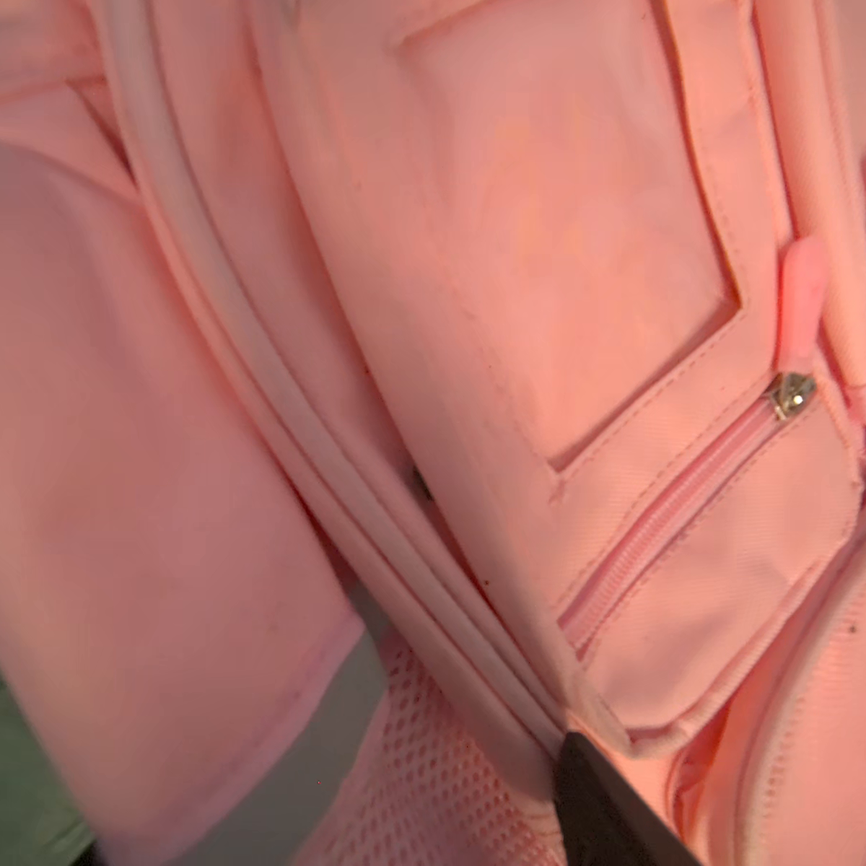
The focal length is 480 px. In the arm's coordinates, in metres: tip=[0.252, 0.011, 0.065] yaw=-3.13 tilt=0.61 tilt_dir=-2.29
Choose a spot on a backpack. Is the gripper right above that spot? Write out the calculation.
Backpack: pixel (522, 317)
Where the gripper would land: (384, 720)
Gap right in the picture ≈ 0.028 m
Gap up in the picture ≈ 0.075 m
Picture right, in the arm's axes = (cos(yaw), sin(yaw)) = (cos(-3.13), sin(-3.13)) = (-1.000, -0.012)
Picture up, in the arm's axes = (-sin(yaw), cos(yaw)) = (0.012, -1.000)
Move = gap right × picture right + gap up × picture up = 0.028 × (-1.000, -0.012) + 0.075 × (0.012, -1.000) = (-0.027, -0.075) m
Goal = tip + move = (0.252, 0.011) + (-0.027, -0.075) = (0.225, -0.064) m
Distance to move = √((-0.027)² + (-0.075)²) = 0.080 m
Lined up (within 0.02 m)? 0.080 ≥ 0.02, so no
